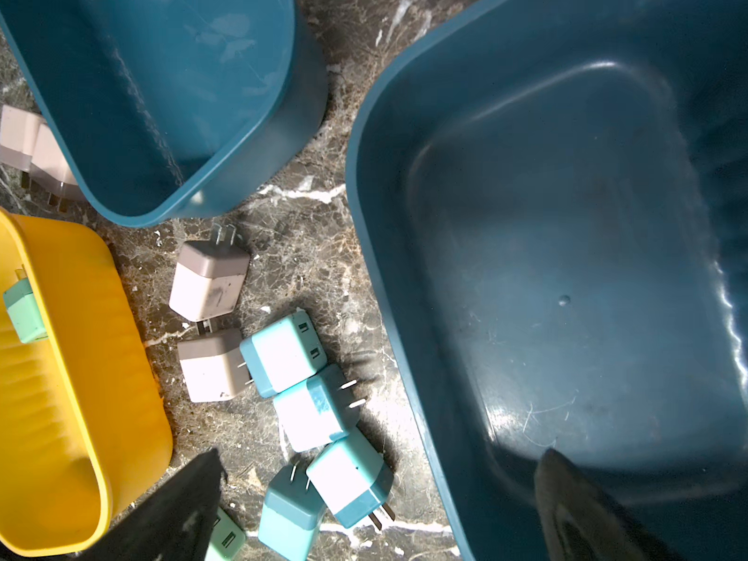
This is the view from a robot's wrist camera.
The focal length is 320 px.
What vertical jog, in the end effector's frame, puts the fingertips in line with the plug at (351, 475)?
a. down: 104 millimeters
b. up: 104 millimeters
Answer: a
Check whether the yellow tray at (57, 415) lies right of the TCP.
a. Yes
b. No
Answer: b
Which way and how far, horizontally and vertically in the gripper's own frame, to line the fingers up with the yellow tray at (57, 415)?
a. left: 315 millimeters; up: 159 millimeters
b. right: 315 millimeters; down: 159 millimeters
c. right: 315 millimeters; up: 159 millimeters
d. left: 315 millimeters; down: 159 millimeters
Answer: d
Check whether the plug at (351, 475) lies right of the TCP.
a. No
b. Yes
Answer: a
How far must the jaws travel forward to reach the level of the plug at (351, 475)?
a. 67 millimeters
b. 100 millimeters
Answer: a
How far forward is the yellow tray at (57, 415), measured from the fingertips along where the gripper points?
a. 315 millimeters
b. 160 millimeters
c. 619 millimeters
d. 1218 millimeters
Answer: b
